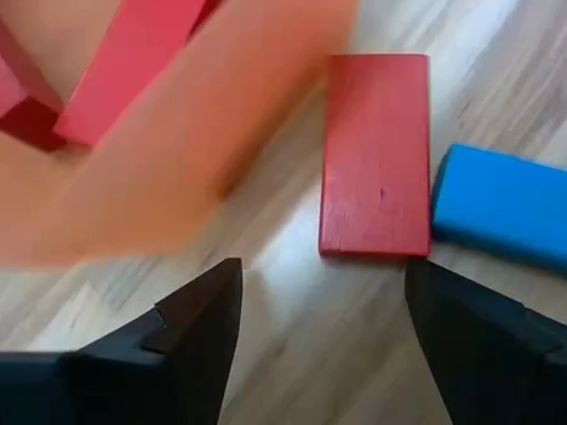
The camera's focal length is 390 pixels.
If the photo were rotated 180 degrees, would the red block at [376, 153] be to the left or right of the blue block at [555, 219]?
right
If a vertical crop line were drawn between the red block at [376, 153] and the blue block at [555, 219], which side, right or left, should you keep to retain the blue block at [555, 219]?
right
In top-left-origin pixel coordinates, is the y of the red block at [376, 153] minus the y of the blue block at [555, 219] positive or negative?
negative
